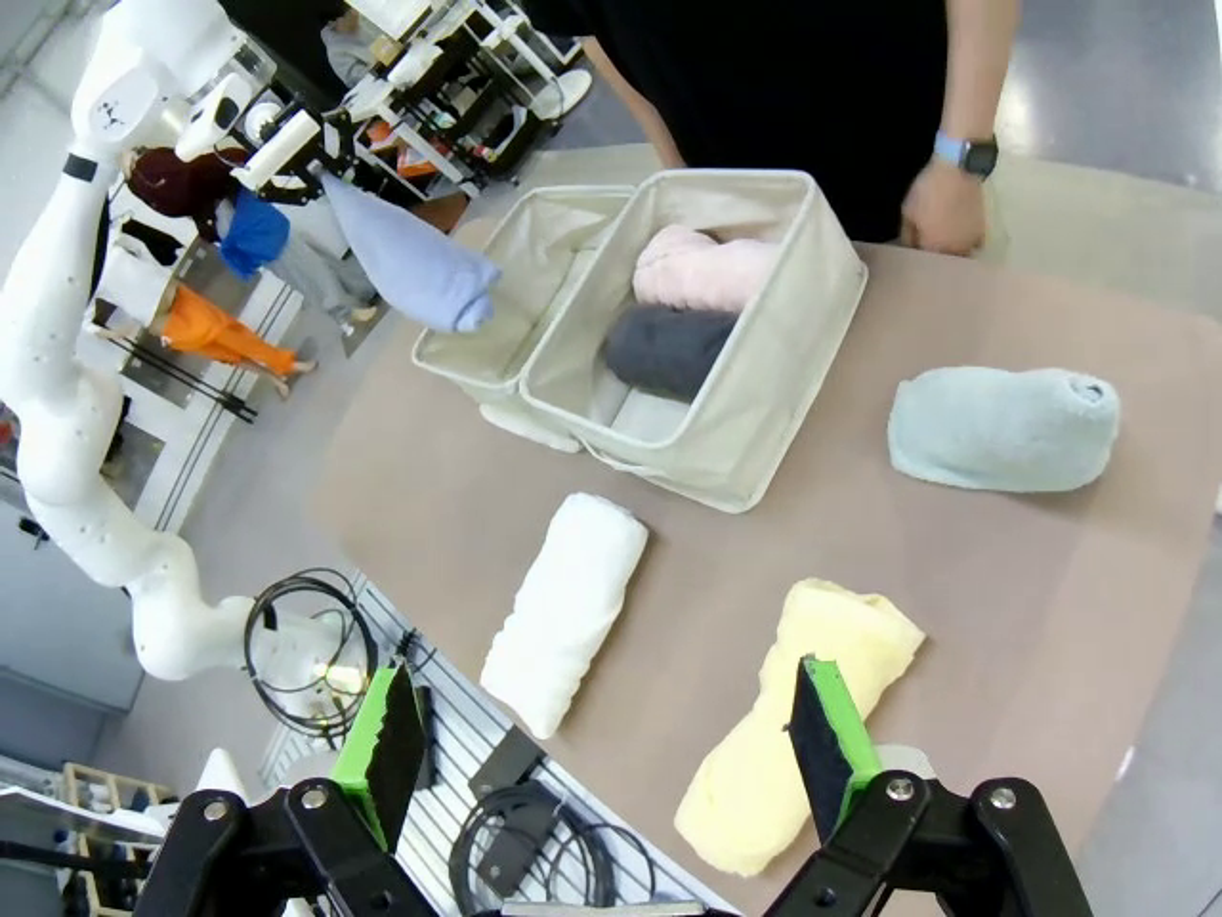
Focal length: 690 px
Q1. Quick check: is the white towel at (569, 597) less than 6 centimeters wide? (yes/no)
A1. no

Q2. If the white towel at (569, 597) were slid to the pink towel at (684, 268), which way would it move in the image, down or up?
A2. up

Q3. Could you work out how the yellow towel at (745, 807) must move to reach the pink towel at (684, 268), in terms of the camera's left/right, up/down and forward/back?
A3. 2.6 centimeters to the left, 42.1 centimeters up, 18.0 centimeters forward

